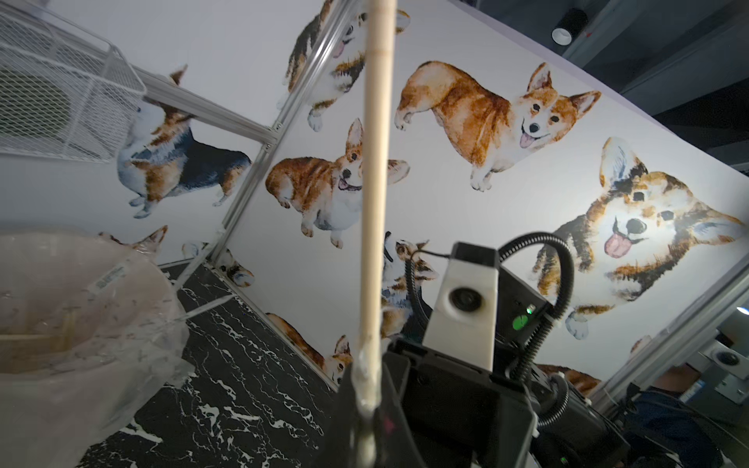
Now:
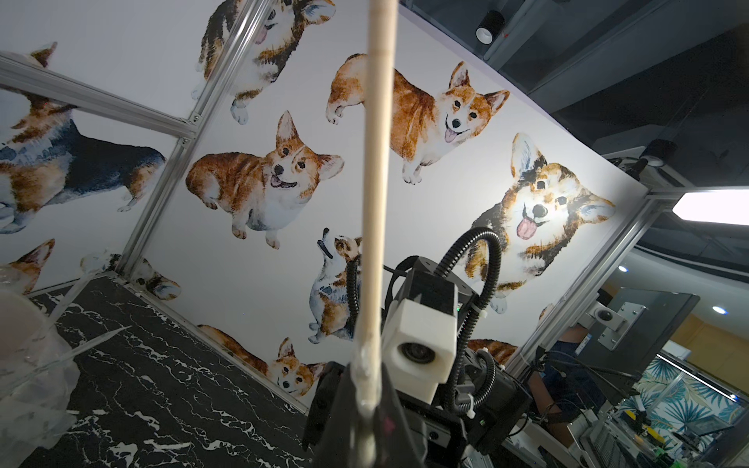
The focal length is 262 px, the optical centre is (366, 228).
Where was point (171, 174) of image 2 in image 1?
[255, 176]
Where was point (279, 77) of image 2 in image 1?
[352, 87]
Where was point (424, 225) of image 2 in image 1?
[491, 234]
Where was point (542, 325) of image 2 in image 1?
[635, 360]
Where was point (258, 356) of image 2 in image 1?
[316, 349]
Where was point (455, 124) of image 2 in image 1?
[533, 129]
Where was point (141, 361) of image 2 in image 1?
[223, 337]
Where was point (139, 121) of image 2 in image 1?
[236, 128]
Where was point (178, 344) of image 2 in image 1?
[251, 327]
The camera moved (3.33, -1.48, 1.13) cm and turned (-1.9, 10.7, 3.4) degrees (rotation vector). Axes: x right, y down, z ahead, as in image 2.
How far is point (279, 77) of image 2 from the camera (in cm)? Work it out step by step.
Match in image 1: (352, 87)
Lens distortion: small, but non-square pixels can throw off triangulation
Depth by eye ≈ 67.3 cm
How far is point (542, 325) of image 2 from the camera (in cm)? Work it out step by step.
Match in image 1: (635, 360)
Lens distortion: small, but non-square pixels can throw off triangulation
Depth by eye ≈ 66.8 cm
